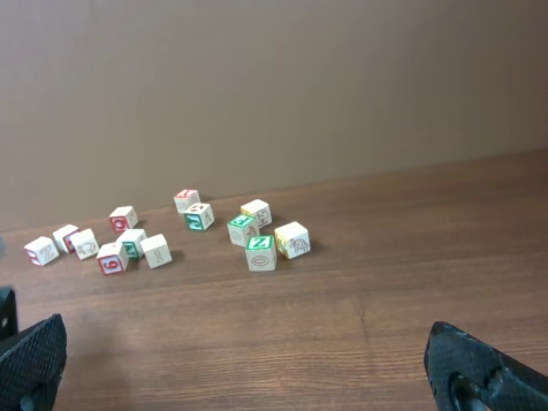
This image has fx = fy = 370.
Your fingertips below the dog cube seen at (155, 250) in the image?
Yes

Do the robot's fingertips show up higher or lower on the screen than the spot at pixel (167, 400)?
Higher

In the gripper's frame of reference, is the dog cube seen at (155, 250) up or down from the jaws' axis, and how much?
18.2 cm down

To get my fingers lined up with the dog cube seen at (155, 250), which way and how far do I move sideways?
11.8 cm left

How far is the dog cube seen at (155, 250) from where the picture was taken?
Approx. 47.7 cm

